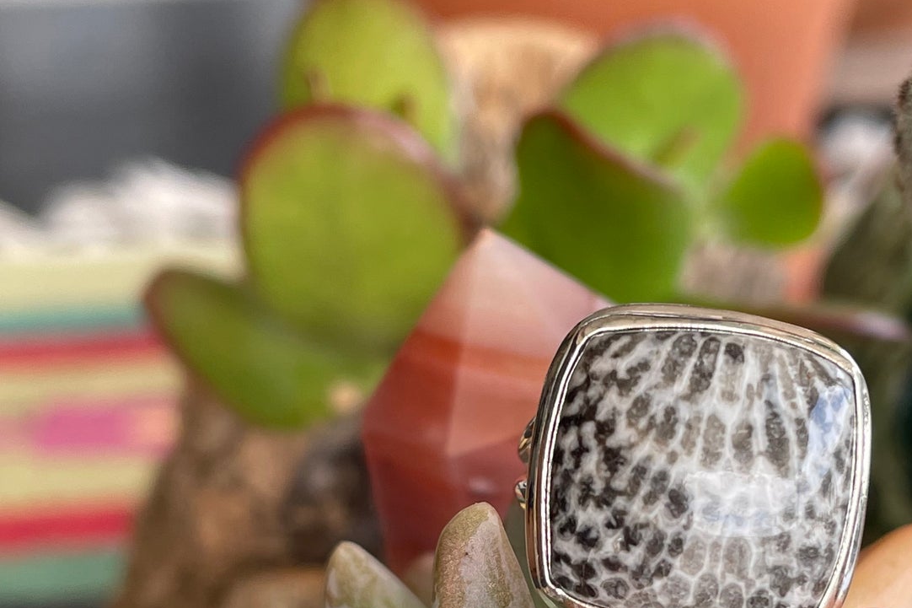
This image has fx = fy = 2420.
Can you tell how far the silver bezel setting is from the camera?
(1) 0.15 meters (2) 0.11 meters (3) 0.21 meters
-> 1
Can you tell how far the silver ring is from the camera?
(1) 0.41 meters (2) 0.70 meters (3) 0.14 meters (4) 0.24 meters
-> 3
Can you tell how far the pink quartz crystal is from the camera?
(1) 0.09 meters (2) 0.77 meters (3) 0.18 meters (4) 0.37 meters
-> 3
Can you tell how far the spot at pixel (351,328) is from the camera?
(1) 0.36 meters (2) 0.72 meters (3) 0.51 meters (4) 0.25 meters
-> 4
Can you tell how far the spot at pixel (351,144) is from the camera?
(1) 2.16 meters (2) 0.48 meters (3) 0.22 meters (4) 1.02 meters
-> 3
Can you tell how far the spot at pixel (669,399) is from the camera?
(1) 0.02 meters (2) 0.07 meters (3) 0.15 meters (4) 0.03 meters
-> 3
Depth of the spot at pixel (426,431) from the viewer?
(1) 0.18 meters (2) 0.29 meters
-> 1
What's the spatial distance between the silver ring at (697,478) and the pink quartz crystal at (464,390)?
(1) 0.04 meters (2) 0.02 meters
-> 1
